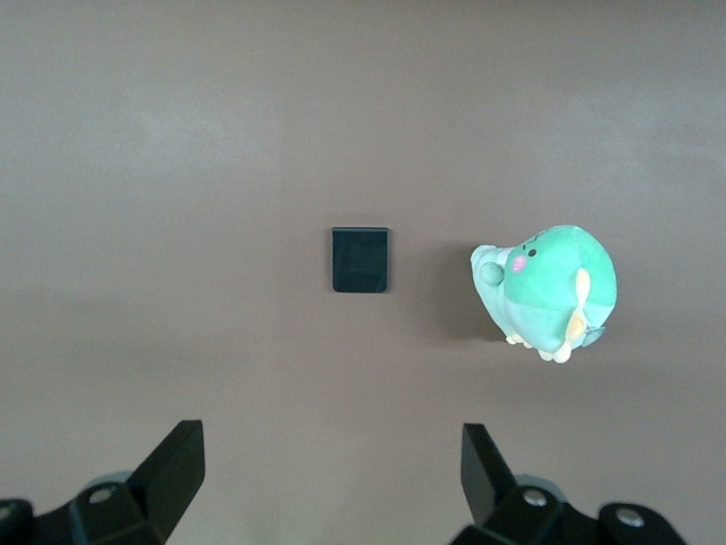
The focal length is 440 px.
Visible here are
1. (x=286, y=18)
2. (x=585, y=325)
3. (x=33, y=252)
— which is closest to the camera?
(x=585, y=325)

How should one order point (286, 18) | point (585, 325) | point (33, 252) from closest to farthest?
point (585, 325) < point (286, 18) < point (33, 252)

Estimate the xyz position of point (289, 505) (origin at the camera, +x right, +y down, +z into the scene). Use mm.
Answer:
(-111, 338, 637)

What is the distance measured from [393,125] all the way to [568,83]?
0.728 feet

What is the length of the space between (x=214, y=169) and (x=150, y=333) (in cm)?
24.2

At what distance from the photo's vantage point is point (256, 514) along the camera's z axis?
2.103 ft

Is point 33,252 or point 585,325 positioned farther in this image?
point 33,252

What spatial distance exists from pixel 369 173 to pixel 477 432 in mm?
461

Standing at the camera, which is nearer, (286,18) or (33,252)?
(286,18)

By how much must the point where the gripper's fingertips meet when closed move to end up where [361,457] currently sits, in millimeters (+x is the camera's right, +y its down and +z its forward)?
(4, 200, 458)

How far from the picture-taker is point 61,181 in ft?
1.883

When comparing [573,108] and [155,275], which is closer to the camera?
[573,108]

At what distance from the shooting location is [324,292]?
587 mm

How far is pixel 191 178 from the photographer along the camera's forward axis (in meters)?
0.569

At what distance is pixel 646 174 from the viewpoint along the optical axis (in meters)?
0.550

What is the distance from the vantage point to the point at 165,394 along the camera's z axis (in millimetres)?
616

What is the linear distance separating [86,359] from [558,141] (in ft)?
2.292

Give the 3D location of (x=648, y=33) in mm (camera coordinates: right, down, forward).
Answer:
(341, -291, 525)

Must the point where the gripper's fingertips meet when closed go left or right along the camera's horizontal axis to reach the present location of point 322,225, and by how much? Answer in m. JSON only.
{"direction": "left", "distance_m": 0.045}

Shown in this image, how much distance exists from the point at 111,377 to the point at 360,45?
21.98 inches

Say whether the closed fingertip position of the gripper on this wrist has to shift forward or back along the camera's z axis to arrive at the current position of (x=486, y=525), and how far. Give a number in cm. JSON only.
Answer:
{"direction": "back", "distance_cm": 6.6}

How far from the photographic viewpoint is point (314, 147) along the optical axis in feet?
1.830

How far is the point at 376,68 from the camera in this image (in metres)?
0.541

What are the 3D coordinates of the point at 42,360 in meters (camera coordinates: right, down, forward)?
(-0.456, 0.122, 0.614)

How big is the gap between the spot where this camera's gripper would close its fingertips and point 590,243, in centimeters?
34.2

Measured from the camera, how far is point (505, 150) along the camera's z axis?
55.1 cm

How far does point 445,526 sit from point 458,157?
52.1 cm
